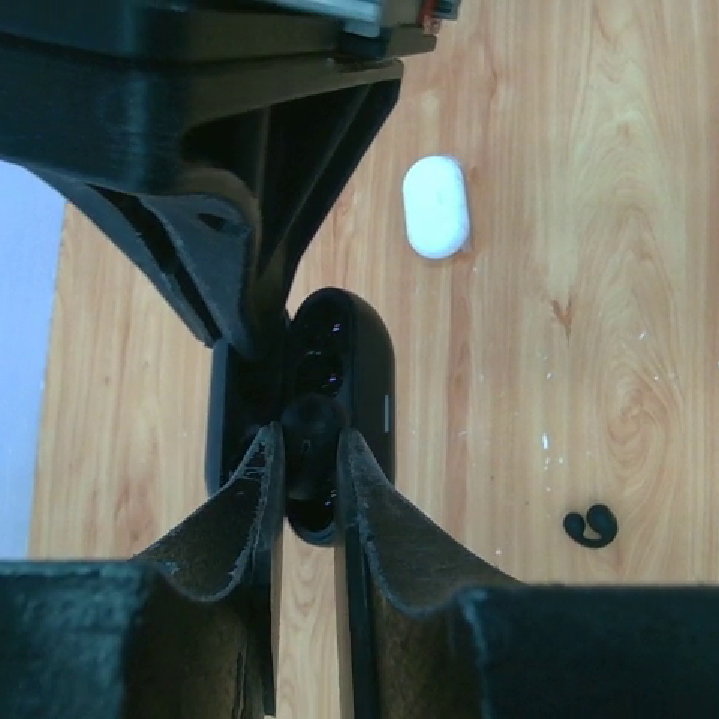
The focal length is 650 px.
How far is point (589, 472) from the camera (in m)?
0.359
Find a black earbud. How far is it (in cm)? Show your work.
Location: (599, 516)
Edges: (569, 536), (616, 520)
Size in pixels = √((616 − 569)² + (536 − 520)²) = 50 px
Physical size ≈ 2.6 cm
Distance from the camera = focal length × physical size ÷ size in pixels = 650 × 2.6 ÷ 50 = 33.8 cm
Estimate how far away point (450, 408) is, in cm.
40.9
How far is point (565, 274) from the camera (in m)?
0.380
